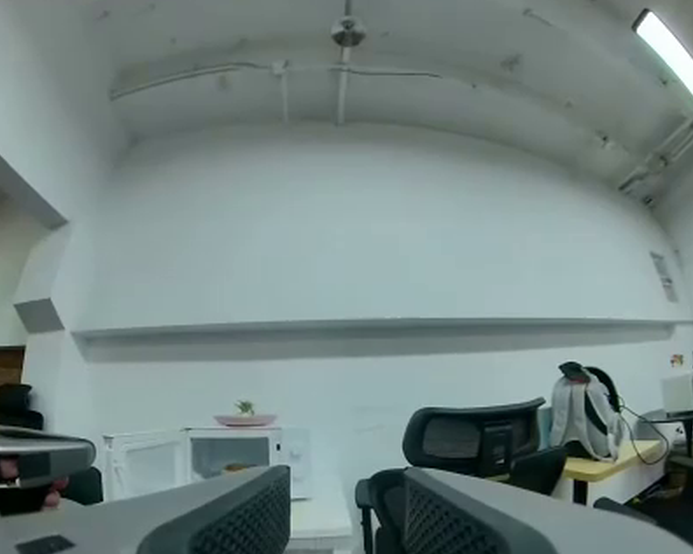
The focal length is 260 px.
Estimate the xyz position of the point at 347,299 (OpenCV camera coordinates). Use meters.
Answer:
(0.004, 0.110, 1.290)

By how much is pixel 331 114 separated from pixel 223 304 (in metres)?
1.660

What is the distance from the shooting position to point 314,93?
182.8cm

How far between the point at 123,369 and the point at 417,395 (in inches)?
65.79

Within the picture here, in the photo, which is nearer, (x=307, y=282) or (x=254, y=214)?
(x=307, y=282)

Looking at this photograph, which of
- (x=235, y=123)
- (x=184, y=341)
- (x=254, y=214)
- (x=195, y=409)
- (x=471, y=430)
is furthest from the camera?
(x=235, y=123)

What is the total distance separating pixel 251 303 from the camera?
1.238m

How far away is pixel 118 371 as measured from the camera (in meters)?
1.153

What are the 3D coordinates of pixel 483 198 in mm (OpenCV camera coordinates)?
(956, -585, 1766)

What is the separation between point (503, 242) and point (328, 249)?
1.124 meters

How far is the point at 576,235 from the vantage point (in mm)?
1762

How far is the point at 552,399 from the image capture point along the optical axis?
3.408 ft

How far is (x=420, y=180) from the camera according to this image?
1.761m

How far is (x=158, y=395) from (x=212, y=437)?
68.0cm

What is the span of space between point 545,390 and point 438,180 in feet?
5.098

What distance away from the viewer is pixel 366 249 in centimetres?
144.7

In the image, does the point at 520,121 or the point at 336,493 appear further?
the point at 520,121

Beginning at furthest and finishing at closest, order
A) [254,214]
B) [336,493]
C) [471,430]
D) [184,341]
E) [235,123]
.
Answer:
[235,123] → [254,214] → [184,341] → [336,493] → [471,430]

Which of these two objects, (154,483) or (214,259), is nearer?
(154,483)

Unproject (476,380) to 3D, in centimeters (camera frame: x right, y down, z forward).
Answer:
(74.8, 55.8, 131.6)

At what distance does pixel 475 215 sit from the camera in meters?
1.670

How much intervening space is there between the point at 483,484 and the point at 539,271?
74.89 inches

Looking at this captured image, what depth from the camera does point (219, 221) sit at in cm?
146.5
